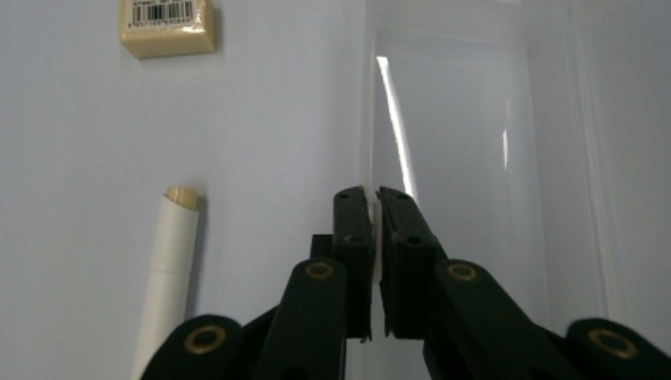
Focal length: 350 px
Work out how far the spot at pixel (181, 56) is from the camera's viewpoint. In cm, please. Number only. 14.0
From the camera's point of view, is the spot at pixel (178, 239) more than 28 centimeters away? No.
Of the spot at pixel (35, 239) and the spot at pixel (398, 300), which lies nearer to the camera? spot at pixel (398, 300)
the depth at the spot at pixel (529, 149) in cm? Number only. 13.0
Let me know the depth of the spot at pixel (166, 76). In cm, please. Number only. 13.8
